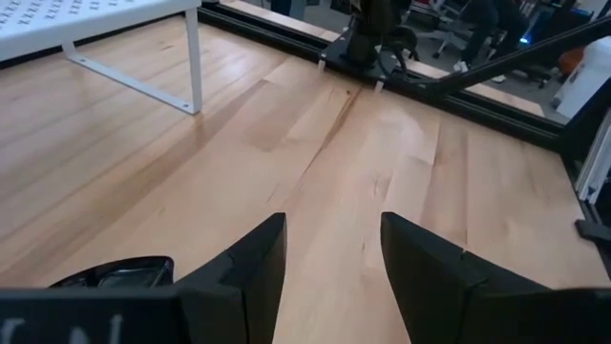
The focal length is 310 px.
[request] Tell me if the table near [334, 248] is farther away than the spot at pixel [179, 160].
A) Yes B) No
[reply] B
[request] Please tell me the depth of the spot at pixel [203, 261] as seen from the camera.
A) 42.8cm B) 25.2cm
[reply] B
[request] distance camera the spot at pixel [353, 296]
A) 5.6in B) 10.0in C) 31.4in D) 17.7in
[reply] B
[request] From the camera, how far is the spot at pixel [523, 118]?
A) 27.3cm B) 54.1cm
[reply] B
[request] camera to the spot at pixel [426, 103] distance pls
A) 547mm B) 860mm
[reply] A
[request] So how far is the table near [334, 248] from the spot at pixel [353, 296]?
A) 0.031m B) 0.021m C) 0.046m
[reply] C
